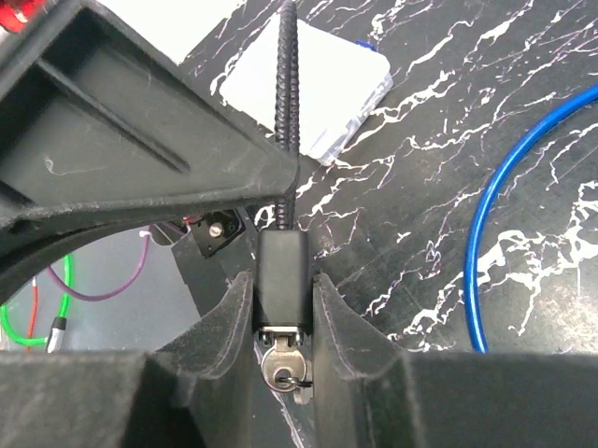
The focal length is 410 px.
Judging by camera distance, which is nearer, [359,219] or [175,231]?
[359,219]

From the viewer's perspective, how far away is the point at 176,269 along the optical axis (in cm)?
54.6

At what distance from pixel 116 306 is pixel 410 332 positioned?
1.383 feet

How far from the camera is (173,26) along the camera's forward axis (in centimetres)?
69.8

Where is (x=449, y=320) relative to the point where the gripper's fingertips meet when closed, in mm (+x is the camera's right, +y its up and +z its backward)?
(147, -68, -218)

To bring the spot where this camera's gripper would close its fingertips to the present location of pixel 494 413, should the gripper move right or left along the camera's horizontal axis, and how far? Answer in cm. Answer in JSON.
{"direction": "right", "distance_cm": 2.6}

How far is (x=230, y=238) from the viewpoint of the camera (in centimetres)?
51.5

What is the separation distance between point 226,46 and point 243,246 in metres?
0.35

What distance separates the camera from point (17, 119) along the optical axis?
0.362ft

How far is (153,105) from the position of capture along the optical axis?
0.12 metres

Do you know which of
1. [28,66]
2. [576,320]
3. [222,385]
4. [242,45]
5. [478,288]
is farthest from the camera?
[242,45]

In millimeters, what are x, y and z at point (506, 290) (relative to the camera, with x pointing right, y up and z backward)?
(180, -58, -353)

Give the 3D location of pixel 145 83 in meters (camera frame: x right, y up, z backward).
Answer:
(-0.048, 0.044, -0.126)

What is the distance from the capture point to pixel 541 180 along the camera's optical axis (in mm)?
368

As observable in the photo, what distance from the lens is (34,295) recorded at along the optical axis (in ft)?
2.23

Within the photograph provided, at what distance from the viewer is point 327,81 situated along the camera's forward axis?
1.555 feet

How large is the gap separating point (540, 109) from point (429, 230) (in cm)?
15.4

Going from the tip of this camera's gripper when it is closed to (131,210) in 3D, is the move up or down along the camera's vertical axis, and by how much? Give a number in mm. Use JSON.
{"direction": "up", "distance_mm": 23}

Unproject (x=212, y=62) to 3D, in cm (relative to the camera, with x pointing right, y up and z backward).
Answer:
(-14.0, 26.3, -65.4)

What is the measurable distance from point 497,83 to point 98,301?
59.8 cm

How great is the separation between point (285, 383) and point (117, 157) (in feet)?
0.28

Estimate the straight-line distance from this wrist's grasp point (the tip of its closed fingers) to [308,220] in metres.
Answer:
0.33

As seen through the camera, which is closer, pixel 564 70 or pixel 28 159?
pixel 28 159

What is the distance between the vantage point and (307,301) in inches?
4.81

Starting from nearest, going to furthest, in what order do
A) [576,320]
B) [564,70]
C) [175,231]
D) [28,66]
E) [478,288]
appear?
[28,66]
[576,320]
[478,288]
[564,70]
[175,231]

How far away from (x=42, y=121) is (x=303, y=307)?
0.09 meters
